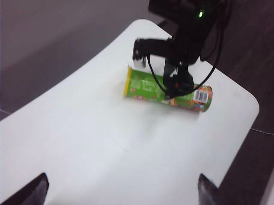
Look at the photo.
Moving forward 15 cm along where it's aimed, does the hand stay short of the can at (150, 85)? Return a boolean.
True
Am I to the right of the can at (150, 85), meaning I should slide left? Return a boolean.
False
